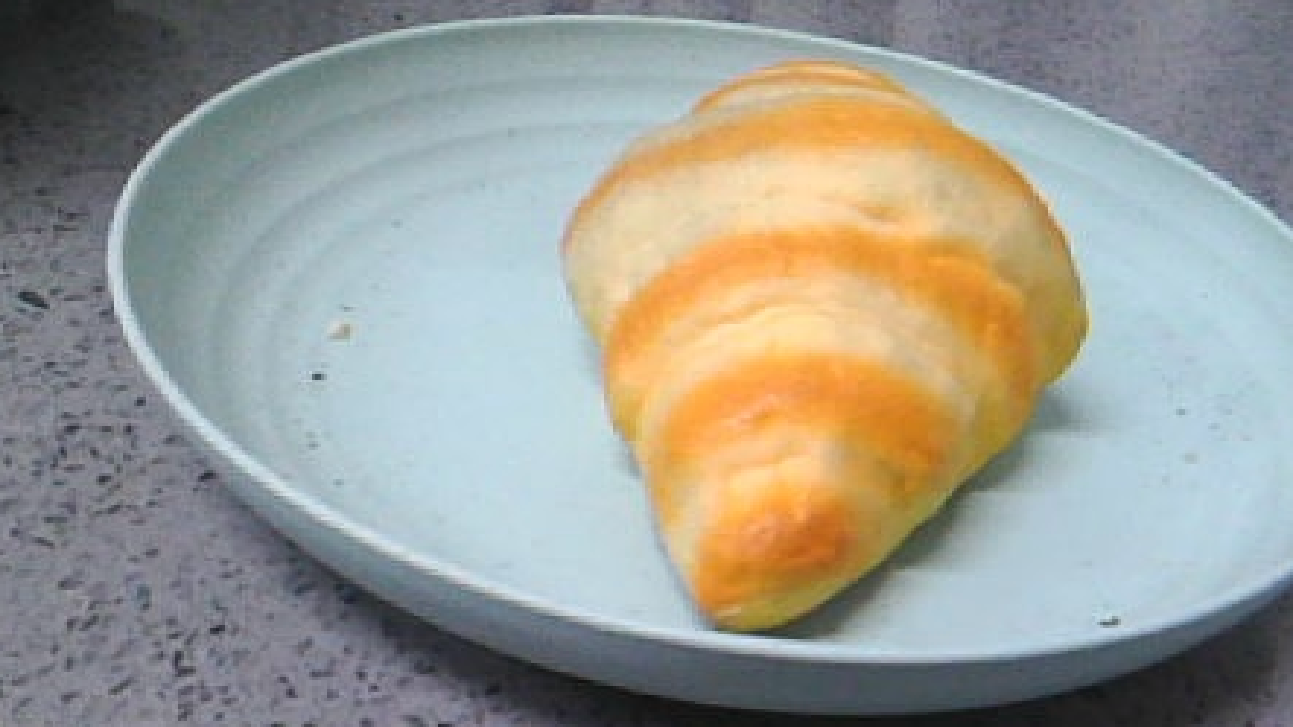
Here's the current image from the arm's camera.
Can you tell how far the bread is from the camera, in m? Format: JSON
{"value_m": 0.207}
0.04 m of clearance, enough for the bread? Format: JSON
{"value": false}
